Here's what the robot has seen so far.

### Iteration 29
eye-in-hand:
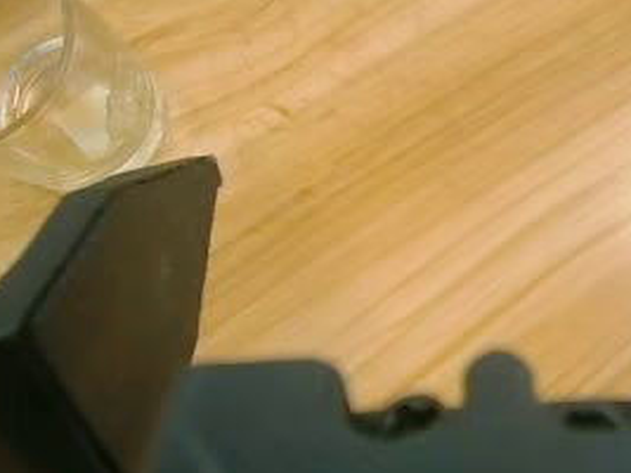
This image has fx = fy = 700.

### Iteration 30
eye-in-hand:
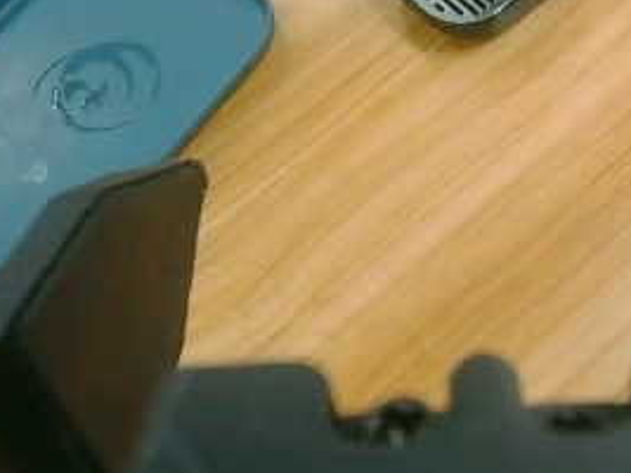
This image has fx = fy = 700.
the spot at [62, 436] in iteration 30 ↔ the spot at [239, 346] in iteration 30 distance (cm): 28.7
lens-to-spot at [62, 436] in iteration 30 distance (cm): 8.9
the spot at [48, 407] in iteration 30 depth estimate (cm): 8.6
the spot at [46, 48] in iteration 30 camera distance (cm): 46.7
